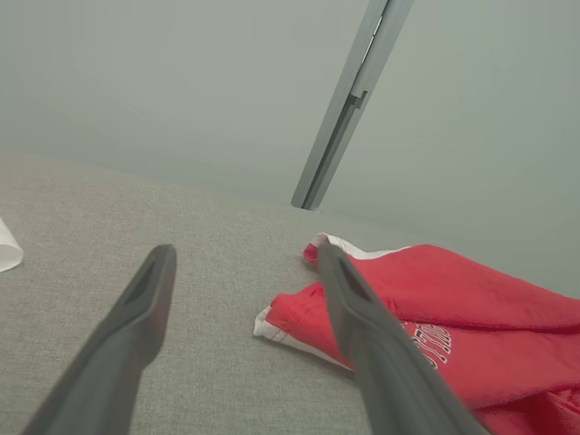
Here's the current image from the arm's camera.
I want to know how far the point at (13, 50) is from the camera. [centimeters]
50.9cm or so.
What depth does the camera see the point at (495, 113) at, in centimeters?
Estimated at 75.9cm.
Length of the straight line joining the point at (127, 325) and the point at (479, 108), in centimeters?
~82.4cm
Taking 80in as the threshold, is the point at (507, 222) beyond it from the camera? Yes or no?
no
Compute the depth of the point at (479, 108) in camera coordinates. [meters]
About 0.746m.
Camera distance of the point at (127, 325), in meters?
The depth is 0.073m.
